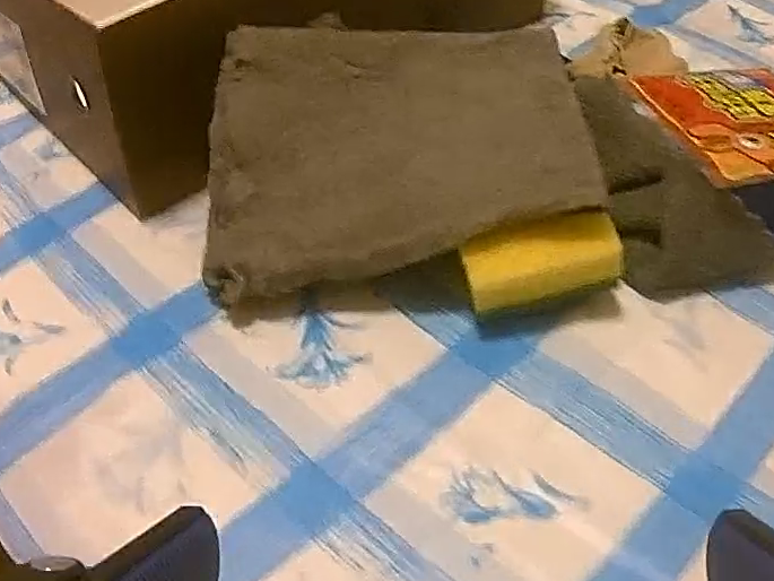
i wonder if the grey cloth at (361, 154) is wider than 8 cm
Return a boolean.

true

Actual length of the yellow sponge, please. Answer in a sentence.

In real life, the yellow sponge is about 7 cm long.

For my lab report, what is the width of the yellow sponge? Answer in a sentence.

Width-wise, the yellow sponge comes in at 4 cm.

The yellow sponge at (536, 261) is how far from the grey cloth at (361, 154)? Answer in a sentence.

The actual distance between the grey cloth at (361, 154) and the yellow sponge at (536, 261) is close to 10 cm.

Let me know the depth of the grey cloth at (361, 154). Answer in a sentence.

The distance between the lens and the grey cloth at (361, 154) is 40 cm.

